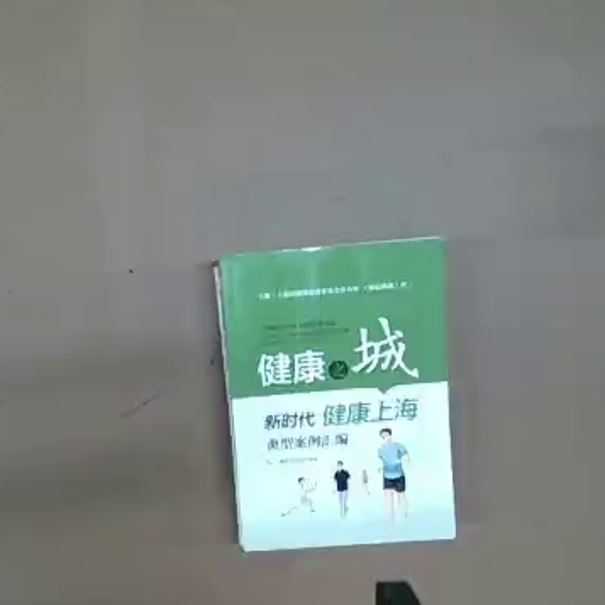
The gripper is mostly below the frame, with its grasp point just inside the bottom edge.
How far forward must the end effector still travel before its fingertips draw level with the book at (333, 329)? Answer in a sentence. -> Along where the gripper points, the separation between its tips and the book at (333, 329) is 363 mm.
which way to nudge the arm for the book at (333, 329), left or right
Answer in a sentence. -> Compared with the jaws, the book at (333, 329) is off to the right.
